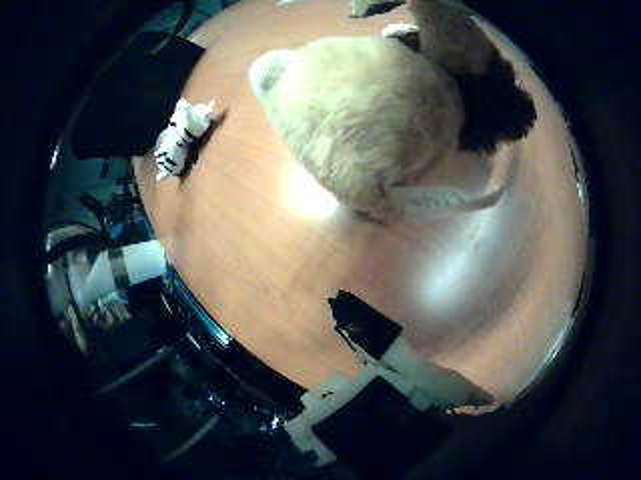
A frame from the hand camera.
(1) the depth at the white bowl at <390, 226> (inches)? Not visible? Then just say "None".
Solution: None
(2) Distance between point <419, 297> and the wooden table at <301, 291> please
Measure in inches. Not visible? Then just say "None".
Solution: They're about 4.0 inches apart.
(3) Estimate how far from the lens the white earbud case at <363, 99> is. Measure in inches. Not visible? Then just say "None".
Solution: None
